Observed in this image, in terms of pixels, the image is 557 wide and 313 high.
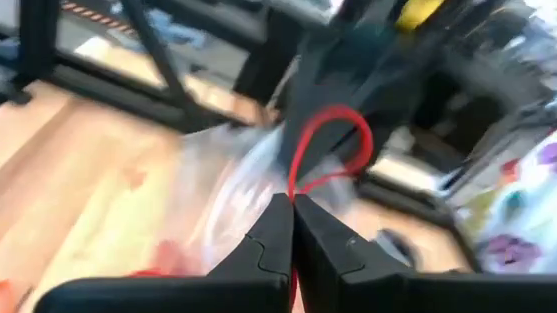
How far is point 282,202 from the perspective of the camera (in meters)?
0.097

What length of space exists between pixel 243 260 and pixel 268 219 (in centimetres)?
2.1

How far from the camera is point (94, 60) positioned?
0.484 m

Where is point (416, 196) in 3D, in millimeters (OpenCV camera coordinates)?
(268, 78, 644)

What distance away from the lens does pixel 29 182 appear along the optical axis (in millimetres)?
307

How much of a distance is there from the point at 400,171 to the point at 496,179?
985 mm

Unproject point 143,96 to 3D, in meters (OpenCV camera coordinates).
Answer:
(-0.206, -0.091, 0.483)

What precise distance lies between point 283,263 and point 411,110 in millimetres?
138

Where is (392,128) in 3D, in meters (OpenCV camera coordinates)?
(0.061, -0.015, 0.176)

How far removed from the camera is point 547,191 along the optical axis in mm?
1234

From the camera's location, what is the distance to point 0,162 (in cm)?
30.8

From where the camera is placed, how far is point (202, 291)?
35 millimetres

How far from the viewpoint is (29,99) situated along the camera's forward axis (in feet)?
1.255

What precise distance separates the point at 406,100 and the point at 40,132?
0.389m

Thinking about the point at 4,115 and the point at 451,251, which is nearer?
the point at 4,115

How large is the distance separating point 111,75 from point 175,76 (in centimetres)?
12.2

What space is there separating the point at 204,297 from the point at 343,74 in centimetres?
14.0

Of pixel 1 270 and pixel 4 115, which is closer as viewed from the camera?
pixel 1 270

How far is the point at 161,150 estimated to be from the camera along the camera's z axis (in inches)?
16.90

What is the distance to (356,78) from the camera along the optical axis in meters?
0.157

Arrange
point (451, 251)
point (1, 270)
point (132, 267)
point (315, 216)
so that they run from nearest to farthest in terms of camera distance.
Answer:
point (315, 216), point (1, 270), point (132, 267), point (451, 251)

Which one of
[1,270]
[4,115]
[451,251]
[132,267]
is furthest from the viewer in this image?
[451,251]
